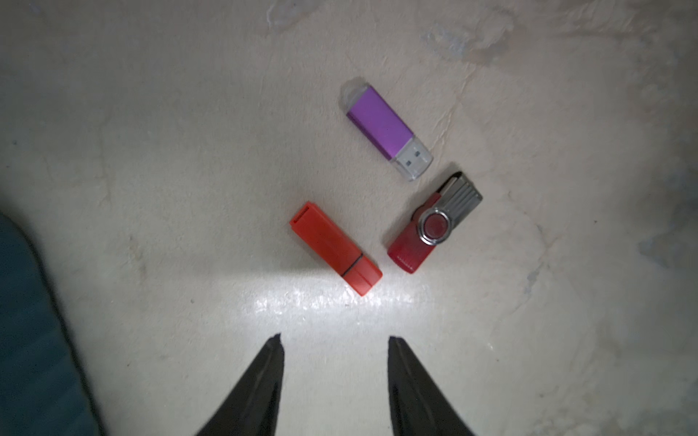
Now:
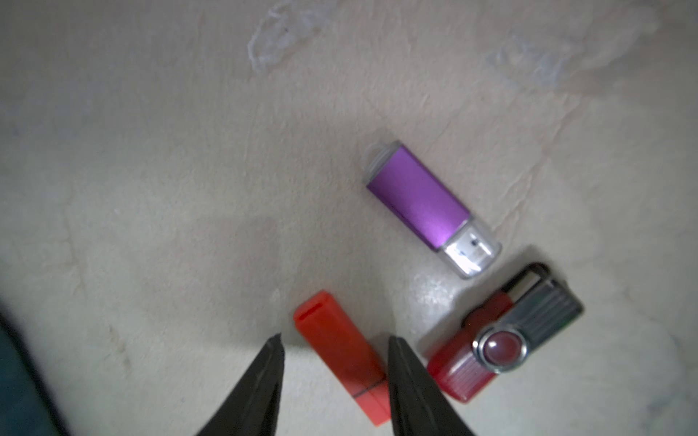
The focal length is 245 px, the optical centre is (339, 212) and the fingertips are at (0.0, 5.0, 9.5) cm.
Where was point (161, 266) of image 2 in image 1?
[184, 179]
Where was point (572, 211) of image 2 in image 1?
[475, 139]
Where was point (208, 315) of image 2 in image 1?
[221, 221]
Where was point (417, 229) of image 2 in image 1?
[379, 145]
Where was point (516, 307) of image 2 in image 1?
[442, 197]
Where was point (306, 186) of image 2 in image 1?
[304, 116]
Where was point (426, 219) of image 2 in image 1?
[386, 139]
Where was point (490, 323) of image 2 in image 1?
[427, 209]
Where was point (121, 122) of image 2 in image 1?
[162, 60]
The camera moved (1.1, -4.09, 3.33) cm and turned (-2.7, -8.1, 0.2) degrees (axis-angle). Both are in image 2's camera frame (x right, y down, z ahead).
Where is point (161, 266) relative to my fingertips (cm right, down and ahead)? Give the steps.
Match in image 1: (184, 179)
Lens distortion: small
Corrected for the turn = (184, 179) rotated by (2.7, 8.1, -0.2) degrees = (228, 170)
Disparity in y = 170 - 266 = -96 px
Pixels from centre = 170 - 212 = -42 px
Depth = (focal length * move down - pixels from centre * move ahead) / disparity = (245 * (-4.09) - (-42) * 3.33) / (-96) = (-1002.05 - (-139.86)) / (-96) = -862.19 / (-96) = 9.0 cm
Right of the camera = (x - centre x) * depth / focal length = (161 - 339) * 9.0 / 245 = -6.5 cm
Down from the camera = (y - centre y) * depth / focal length = (266 - 212) * 9.0 / 245 = 2.0 cm
From the fingertips = (right, down, depth) - fingertips = (-6.5, 2.0, 9.0) - (0.0, 5.0, 9.5) = (-6.5, -3.0, -0.5) cm
Between the fingers? no
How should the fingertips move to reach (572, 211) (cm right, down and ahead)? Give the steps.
Match in image 1: (475, 139)
Lens distortion: small
Corrected for the turn = (475, 139) rotated by (2.7, 8.1, -0.2) degrees = (527, 118)
Disparity in y = 118 - 211 = -93 px
Pixels from centre = 118 - 212 = -94 px
Depth = (focal length * move down - pixels from centre * move ahead) / disparity = (245 * (-4.09) - (-94) * 3.33) / (-93) = (-1002.05 - (-313.02)) / (-93) = -689.03 / (-93) = 7.4 cm
Right of the camera = (x - centre x) * depth / focal length = (572 - 339) * 7.4 / 245 = 7.0 cm
Down from the camera = (y - centre y) * depth / focal length = (211 - 212) * 7.4 / 245 = 0.0 cm
From the fingertips = (right, down, depth) - fingertips = (7.0, 0.0, 7.4) - (0.0, 5.0, 9.5) = (7.0, -5.0, -2.1) cm
Between the fingers? no
